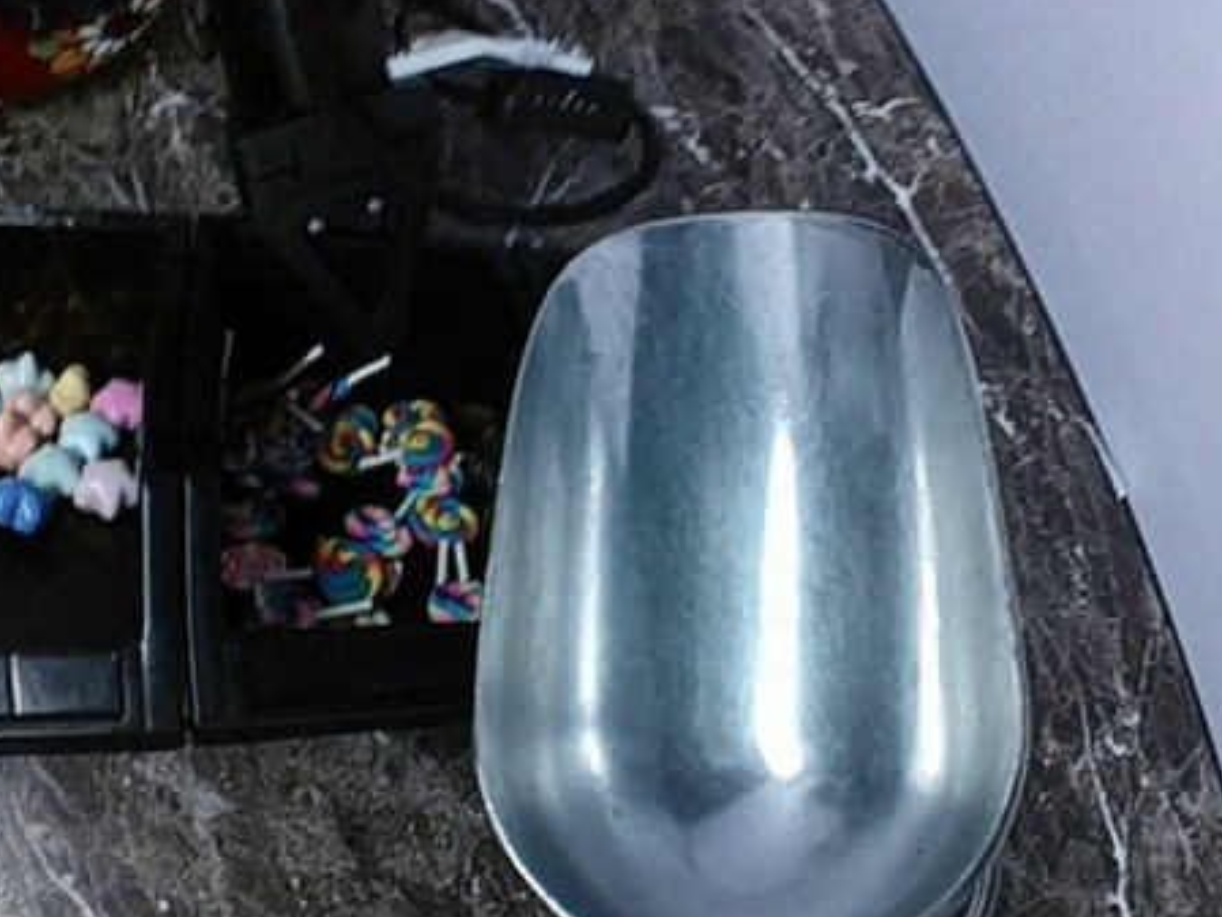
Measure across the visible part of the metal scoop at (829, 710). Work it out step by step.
Physical span ≈ 5.8 cm
Endpoints: (477, 710), (1024, 710)
Apparent span = 1024 - 477 = 547 px
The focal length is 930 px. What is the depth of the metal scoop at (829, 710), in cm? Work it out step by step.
Distance from the camera = focal length * physical span / apparent span = 930 * 5.8 / 547 = 9.9 cm
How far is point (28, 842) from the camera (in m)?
0.26
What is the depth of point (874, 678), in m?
0.10
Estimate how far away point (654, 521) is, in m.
0.11
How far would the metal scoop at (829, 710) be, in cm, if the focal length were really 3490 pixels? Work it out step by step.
Distance from the camera = focal length * physical span / apparent span = 3490 * 5.8 / 547 = 37.0 cm
